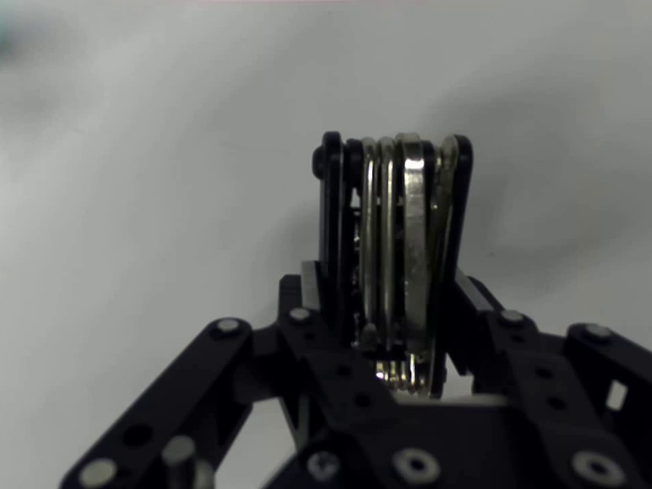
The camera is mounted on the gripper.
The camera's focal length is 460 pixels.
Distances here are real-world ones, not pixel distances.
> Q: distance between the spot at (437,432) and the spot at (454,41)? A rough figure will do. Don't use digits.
Fifteen centimetres.
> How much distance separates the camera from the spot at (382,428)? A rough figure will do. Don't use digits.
Eight centimetres.
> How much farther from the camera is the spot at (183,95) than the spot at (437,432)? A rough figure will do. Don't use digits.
Ten centimetres.
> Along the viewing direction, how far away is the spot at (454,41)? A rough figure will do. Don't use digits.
Eighteen centimetres.
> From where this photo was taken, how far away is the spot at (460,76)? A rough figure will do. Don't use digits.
Eighteen centimetres.
